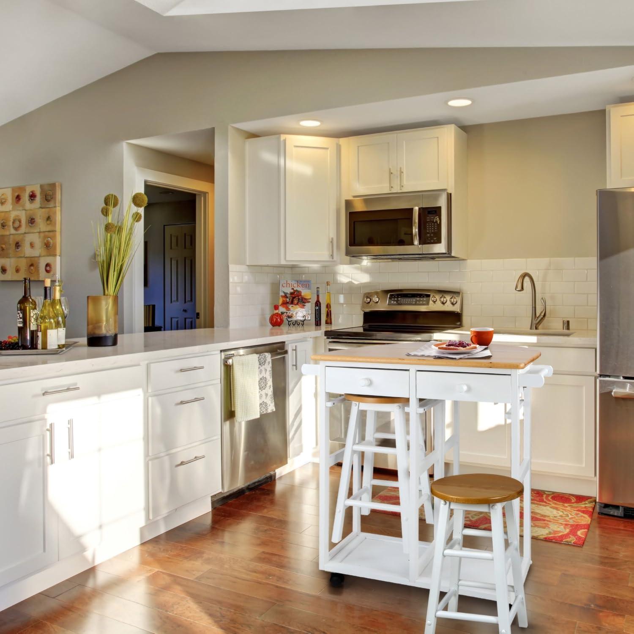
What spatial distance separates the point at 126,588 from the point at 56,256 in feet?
10.3

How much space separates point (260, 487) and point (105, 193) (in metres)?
2.50

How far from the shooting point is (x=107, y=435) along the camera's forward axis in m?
2.58

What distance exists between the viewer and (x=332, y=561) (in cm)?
246

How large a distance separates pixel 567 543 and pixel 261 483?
5.52 ft

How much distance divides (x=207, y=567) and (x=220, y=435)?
0.79 meters

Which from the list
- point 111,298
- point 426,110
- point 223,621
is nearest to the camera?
point 223,621

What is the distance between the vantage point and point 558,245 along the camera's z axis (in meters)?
4.09

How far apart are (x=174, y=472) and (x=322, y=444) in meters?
0.89

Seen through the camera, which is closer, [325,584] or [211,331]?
[325,584]

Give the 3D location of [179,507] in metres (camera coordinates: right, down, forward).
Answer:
(-0.65, 0.90, 3.04)

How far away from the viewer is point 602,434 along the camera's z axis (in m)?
3.23

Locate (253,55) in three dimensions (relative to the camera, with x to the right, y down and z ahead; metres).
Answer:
(-0.41, -1.68, 4.12)

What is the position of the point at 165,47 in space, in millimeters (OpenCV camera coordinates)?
(-995, -1765, 4207)

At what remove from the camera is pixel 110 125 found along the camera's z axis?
15.4 ft

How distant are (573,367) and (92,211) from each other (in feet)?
11.4

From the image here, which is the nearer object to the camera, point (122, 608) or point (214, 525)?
point (122, 608)

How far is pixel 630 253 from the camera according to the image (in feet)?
10.2

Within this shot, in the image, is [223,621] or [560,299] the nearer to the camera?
[223,621]

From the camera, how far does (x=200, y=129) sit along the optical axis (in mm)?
4332

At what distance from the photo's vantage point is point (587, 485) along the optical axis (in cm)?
351

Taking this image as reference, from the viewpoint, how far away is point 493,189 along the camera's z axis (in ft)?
14.0

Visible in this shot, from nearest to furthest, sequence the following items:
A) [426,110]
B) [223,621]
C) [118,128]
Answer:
1. [223,621]
2. [426,110]
3. [118,128]
